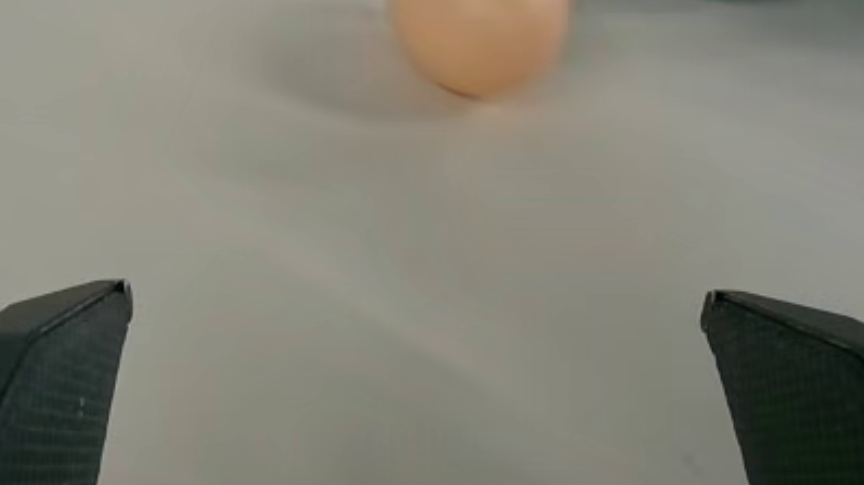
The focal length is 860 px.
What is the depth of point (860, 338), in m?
0.08
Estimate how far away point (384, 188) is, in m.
0.18
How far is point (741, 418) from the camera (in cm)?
9.4
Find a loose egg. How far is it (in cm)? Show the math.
Position in the image: (479, 3)
Edges: (388, 3), (569, 3)
Apparent size = 569 - 388 = 181 px
Actual size ≈ 4.1 cm
Depth = focal length · actual size / apparent size = 860 · 4.1 / 181 = 19.5 cm
